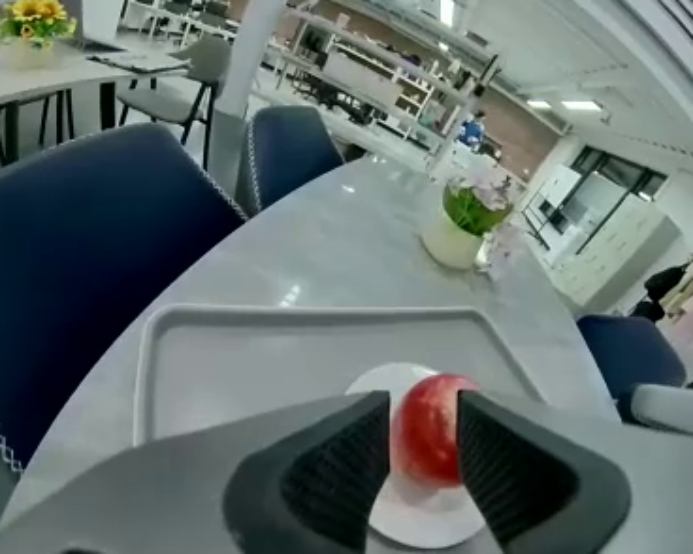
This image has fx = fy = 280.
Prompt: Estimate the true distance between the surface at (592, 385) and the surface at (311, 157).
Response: 72.2 centimeters

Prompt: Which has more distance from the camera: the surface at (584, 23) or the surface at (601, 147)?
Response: the surface at (601, 147)

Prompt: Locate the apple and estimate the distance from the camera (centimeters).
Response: (430, 426), 16.2 centimeters

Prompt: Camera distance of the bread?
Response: I don't see the bread anywhere in the frame.

